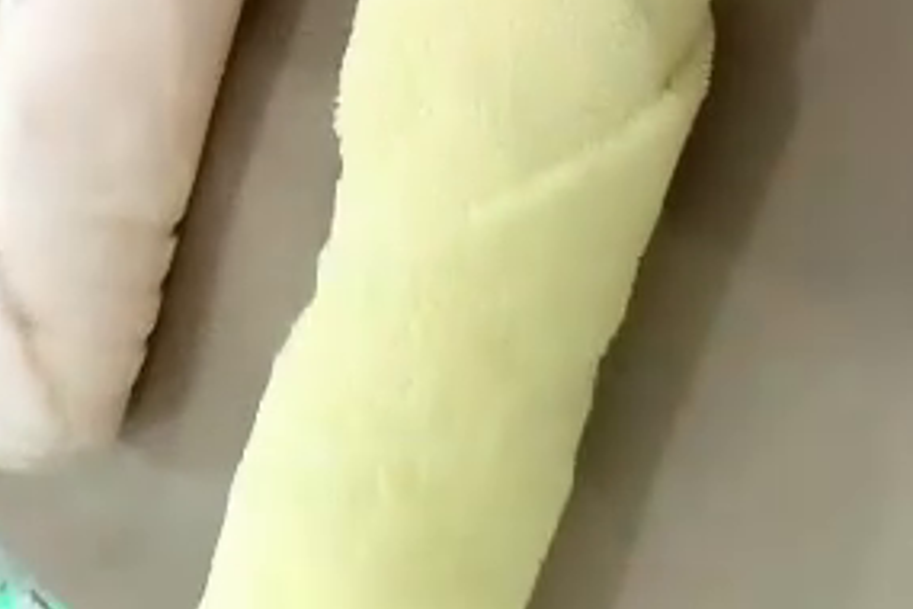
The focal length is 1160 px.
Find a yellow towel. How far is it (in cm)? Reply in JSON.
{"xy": [530, 46], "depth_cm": 22.3}
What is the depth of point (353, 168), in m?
0.24
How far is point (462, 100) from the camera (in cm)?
22.8
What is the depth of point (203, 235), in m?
0.37
